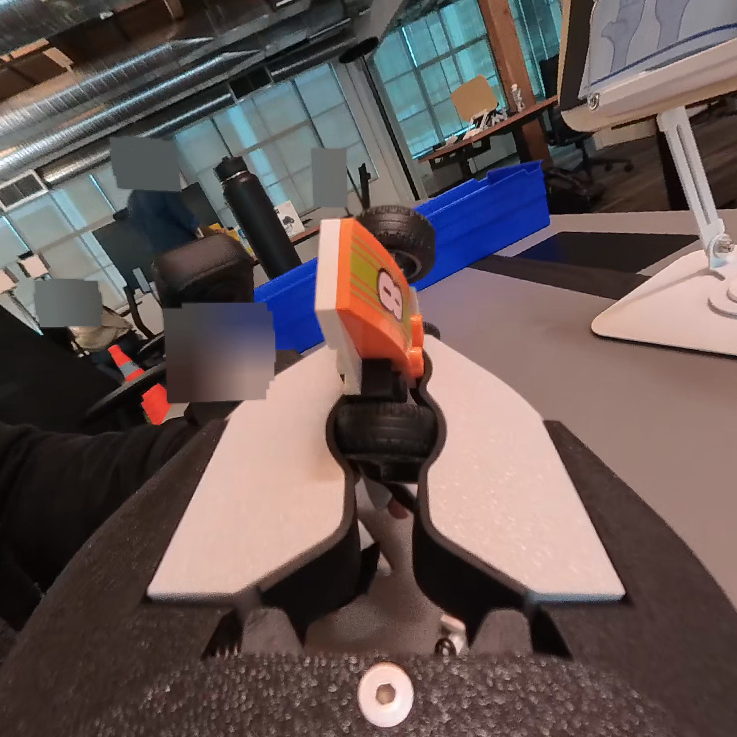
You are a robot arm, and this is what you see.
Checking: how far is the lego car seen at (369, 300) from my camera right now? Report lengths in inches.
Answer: 3.3 inches
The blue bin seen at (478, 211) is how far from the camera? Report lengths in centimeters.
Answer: 72.3 centimeters
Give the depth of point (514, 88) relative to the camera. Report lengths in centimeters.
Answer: 328.2 centimeters
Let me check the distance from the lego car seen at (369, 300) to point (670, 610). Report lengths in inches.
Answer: 2.6 inches
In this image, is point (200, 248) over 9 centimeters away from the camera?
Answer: yes
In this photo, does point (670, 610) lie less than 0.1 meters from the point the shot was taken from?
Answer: yes
